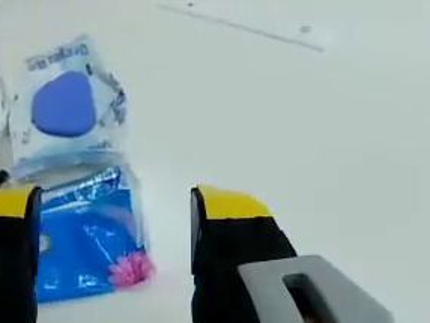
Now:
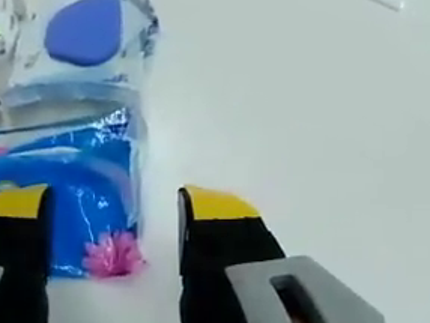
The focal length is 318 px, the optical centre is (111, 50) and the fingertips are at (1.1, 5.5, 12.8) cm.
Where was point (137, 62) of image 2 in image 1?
[114, 129]
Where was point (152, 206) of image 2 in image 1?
[153, 233]
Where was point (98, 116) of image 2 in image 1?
[93, 174]
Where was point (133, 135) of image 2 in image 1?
[127, 185]
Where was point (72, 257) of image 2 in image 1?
[99, 275]
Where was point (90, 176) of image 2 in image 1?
[100, 218]
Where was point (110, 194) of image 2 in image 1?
[118, 228]
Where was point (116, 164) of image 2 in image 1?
[119, 207]
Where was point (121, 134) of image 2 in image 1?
[115, 185]
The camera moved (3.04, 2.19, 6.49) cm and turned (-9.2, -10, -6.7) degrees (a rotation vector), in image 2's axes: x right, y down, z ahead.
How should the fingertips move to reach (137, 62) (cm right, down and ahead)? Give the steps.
Match in image 1: (114, 129)
Lens distortion: small
Corrected for the turn = (114, 129) rotated by (9.2, 10, 6.7) degrees = (163, 80)
Parallax in x = 163 - 137 = 26 px
Pixels from centre = 163 - 111 = 52 px
Depth = (focal length · move right - pixels from centre · move ahead) / parallax = (318 · 3.04 - 52 · 6.49) / 26 = (966.72 - 337.48) / 26 = 629.24 / 26 = 24.2 cm
Right of the camera = (x - centre x) · depth / focal length = (137 - 111) · 24.2 / 318 = 2.0 cm
Down from the camera = (y - centre y) · depth / focal length = (62 - 50) · 24.2 / 318 = 0.9 cm
From the fingertips = (right, down, depth) - fingertips = (2.0, 0.9, 24.2) - (1.1, 5.5, 12.8) = (0.9, -4.6, 11.4) cm
If I closed now, would that point be between the fingertips? no
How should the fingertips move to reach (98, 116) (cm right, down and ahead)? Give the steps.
Match in image 1: (93, 174)
Lens distortion: small
Corrected for the turn = (93, 174) rotated by (9.2, 10, 6.7) degrees = (137, 119)
Parallax in x = 137 - 98 = 39 px
Pixels from centre = 137 - 111 = 26 px
Depth = (focal length · move right - pixels from centre · move ahead) / parallax = (318 · 3.04 - 26 · 6.49) / 39 = (966.72 - 168.74) / 39 = 797.98 / 39 = 20.5 cm
Right of the camera = (x - centre x) · depth / focal length = (98 - 111) · 20.5 / 318 = -0.8 cm
Down from the camera = (y - centre y) · depth / focal length = (116 - 50) · 20.5 / 318 = 4.3 cm
From the fingertips = (right, down, depth) - fingertips = (-0.8, 4.3, 20.5) - (1.1, 5.5, 12.8) = (-1.9, -1.2, 7.7) cm
If I closed now, would that point be between the fingertips? no
